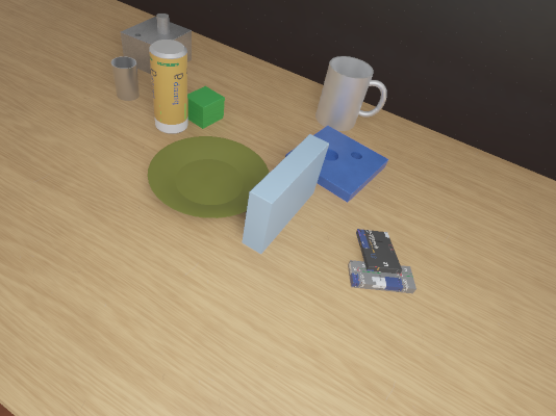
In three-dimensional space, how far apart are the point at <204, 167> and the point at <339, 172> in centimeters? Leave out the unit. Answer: 20.7
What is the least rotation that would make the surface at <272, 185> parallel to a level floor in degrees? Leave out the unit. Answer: 0
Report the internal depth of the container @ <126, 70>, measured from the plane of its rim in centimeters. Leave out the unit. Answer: 5.7
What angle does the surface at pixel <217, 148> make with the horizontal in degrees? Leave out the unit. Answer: 22
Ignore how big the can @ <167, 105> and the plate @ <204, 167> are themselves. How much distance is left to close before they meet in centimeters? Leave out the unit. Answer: 3.5
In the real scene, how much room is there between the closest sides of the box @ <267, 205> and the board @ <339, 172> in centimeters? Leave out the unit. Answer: 2.3
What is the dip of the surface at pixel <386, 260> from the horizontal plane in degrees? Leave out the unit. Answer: 11
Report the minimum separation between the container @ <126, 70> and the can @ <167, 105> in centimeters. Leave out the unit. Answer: 7.1
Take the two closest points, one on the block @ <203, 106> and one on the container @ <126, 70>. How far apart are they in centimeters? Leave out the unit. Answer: 9.6
